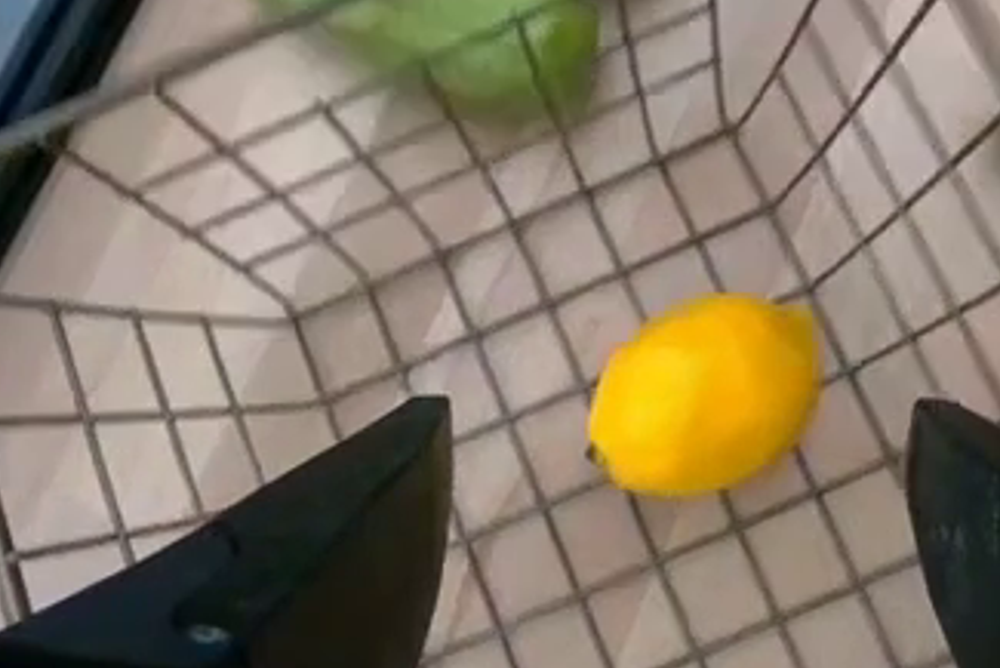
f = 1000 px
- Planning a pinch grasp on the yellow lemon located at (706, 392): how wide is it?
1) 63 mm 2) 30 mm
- 1
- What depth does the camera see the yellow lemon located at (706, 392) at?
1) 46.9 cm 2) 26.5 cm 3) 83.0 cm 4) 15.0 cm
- 2
